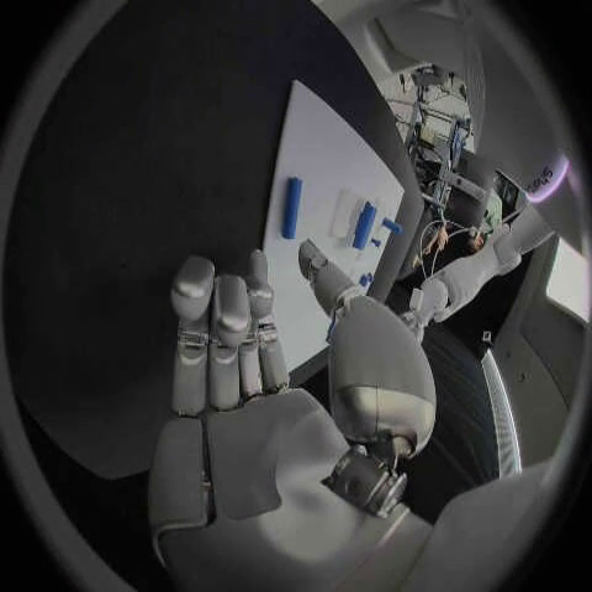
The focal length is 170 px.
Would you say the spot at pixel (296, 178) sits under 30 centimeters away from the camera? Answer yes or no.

yes

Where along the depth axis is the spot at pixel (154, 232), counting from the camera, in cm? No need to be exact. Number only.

10

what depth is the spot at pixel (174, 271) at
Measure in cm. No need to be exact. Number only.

13

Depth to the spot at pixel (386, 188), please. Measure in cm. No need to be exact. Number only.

27

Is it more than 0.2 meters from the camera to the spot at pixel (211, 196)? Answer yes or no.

no

